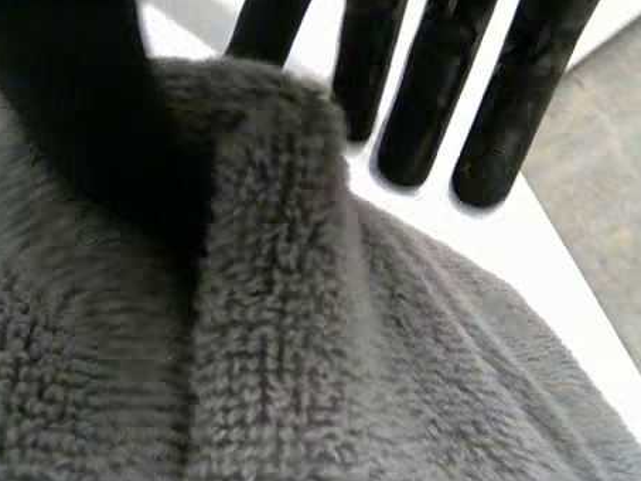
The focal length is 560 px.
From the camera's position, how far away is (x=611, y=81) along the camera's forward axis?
791 millimetres

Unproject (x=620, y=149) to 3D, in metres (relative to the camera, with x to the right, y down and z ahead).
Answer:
(0.396, -0.121, 0.746)

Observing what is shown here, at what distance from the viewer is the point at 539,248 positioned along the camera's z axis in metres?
0.69

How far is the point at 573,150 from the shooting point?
79.5 cm

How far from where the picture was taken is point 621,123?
0.76m

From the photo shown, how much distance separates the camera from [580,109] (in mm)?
810

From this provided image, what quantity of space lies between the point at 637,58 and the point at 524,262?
0.38m

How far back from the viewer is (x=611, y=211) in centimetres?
72.2

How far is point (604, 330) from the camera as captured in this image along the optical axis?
25.55 inches

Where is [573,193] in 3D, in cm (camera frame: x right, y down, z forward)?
(34.4, -6.5, 77.0)

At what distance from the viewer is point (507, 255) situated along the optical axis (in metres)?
0.61

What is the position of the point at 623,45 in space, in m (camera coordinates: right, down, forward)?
(0.431, -0.278, 0.798)

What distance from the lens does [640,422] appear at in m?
0.55
